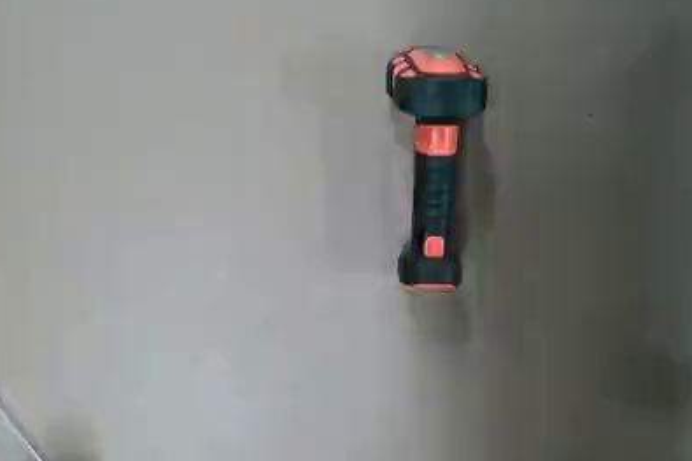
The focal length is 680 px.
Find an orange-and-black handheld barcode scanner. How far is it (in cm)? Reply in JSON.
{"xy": [433, 86], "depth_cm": 48.6}
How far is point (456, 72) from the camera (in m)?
0.495
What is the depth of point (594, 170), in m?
0.580
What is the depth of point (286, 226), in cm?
59.4
